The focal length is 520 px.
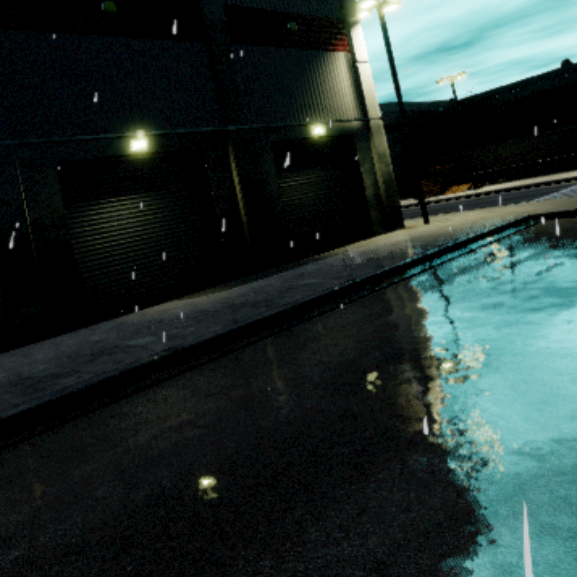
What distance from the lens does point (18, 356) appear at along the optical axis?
10.7 metres

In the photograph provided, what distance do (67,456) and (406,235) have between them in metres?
16.4

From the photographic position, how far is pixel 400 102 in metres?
22.4

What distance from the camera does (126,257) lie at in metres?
14.3

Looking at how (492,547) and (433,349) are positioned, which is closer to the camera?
(492,547)

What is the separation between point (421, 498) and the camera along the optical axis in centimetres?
424

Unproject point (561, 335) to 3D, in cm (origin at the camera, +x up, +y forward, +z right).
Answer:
(-49, 723, 331)

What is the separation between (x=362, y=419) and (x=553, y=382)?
1937 mm

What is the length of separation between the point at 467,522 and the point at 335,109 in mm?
19030

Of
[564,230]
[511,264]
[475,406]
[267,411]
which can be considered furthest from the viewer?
[564,230]

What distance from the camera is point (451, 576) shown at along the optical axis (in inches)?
136

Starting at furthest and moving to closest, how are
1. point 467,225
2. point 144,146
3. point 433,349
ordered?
point 467,225
point 144,146
point 433,349

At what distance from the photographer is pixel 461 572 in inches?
137

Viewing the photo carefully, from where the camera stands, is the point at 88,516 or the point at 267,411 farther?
the point at 267,411

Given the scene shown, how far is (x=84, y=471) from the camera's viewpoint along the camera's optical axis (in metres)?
5.48

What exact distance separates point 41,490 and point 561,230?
15.3m

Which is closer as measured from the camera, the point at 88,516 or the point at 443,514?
the point at 443,514

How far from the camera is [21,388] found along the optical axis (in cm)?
806

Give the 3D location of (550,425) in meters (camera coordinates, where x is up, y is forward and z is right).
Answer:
(-1.09, 5.02, 2.14)

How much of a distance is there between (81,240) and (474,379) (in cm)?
1059

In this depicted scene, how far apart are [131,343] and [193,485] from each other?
5.58 metres

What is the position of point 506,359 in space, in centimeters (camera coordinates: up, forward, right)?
(-75, 671, 246)

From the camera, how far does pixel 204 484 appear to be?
4.88 m
